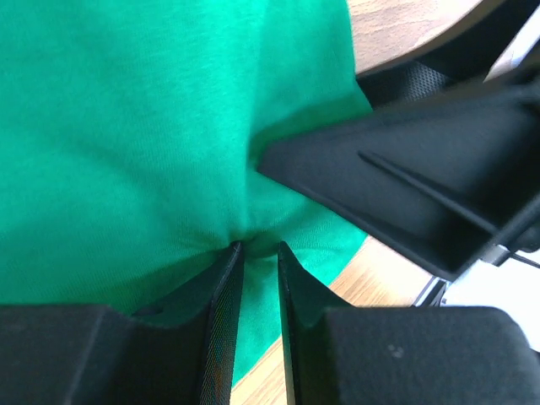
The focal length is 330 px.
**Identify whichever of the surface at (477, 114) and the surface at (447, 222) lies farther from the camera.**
The surface at (447, 222)

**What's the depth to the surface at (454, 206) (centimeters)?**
10.4 centimetres

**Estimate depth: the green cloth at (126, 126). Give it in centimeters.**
10.2 centimetres

